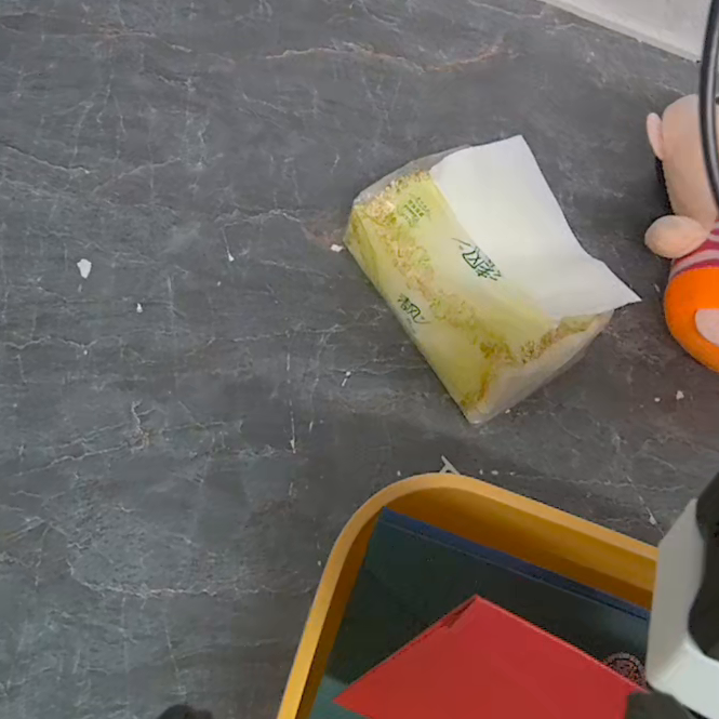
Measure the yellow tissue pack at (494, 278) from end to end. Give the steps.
Actual size ≈ 13.0 cm
Opposite edges: (410, 162), (561, 370)
Size in pixels = √((561 − 410)² + (370 − 162)²) = 257 px
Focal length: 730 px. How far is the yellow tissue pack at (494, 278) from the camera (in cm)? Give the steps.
Distance = focal length × actual size ÷ size in pixels = 730 × 13.0 ÷ 257 = 36.9 cm
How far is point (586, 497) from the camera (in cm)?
37.9
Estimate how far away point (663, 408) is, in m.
0.418
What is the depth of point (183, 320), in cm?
36.4
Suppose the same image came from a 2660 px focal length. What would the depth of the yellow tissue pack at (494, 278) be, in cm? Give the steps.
Distance = focal length × actual size ÷ size in pixels = 2660 × 13.0 ÷ 257 = 134.6 cm
